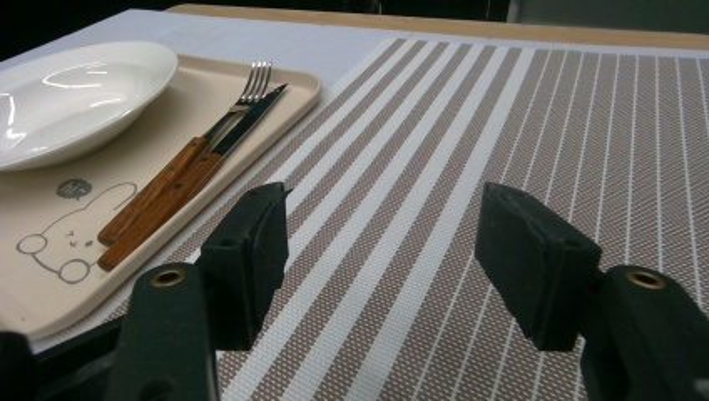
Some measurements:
Range to the placemat at (469, 167)?
A. 22.3 centimeters
B. 6.1 centimeters
C. 11.7 centimeters
A.

Tell me if the rabbit drawing at (67, 229) is beyond 31 centimeters from the camera.
A. Yes
B. No
B.

In this picture, how far from the camera is the plate at (76, 92)?
A. 35.2 centimeters
B. 74.4 centimeters
A.

Give the depth of point (241, 44) relative to the camera.
A. 26.2 centimeters
B. 69.8 centimeters
C. 113.9 centimeters
D. 42.8 centimeters
D.

What's the camera's distance to the fork at (243, 96)?
A. 11.5 centimeters
B. 19.1 centimeters
C. 31.6 centimeters
C.

